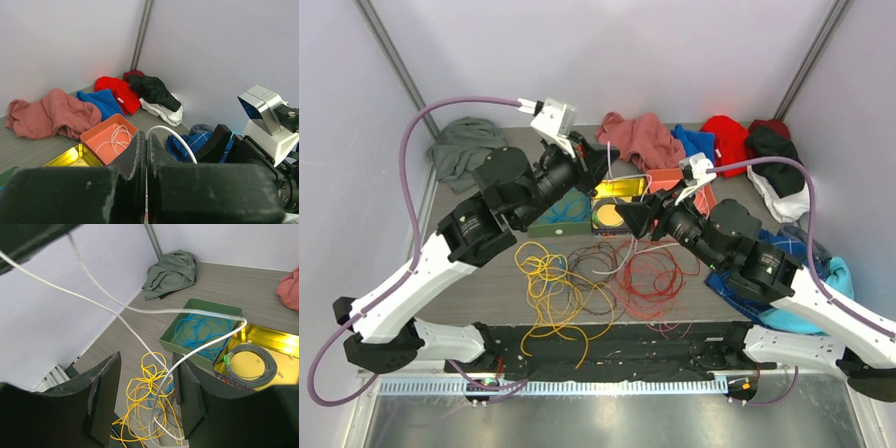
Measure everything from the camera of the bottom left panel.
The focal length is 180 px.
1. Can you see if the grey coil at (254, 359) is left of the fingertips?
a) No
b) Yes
a)
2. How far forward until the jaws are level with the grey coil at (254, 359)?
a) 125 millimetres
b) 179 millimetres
b)
